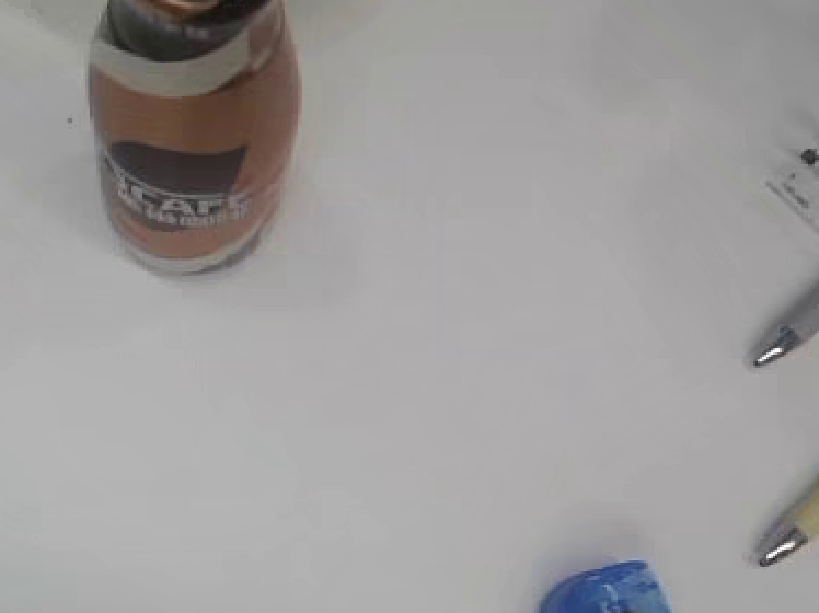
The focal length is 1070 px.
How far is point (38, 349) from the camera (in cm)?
34.4
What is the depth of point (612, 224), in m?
0.381
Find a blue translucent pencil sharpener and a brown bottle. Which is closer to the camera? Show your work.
Blue translucent pencil sharpener: pixel (620, 596), depth ≈ 33.8 cm
Brown bottle: pixel (193, 68), depth ≈ 24.7 cm
Depths: 24.7 < 33.8
Closer: brown bottle
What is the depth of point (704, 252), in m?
0.383
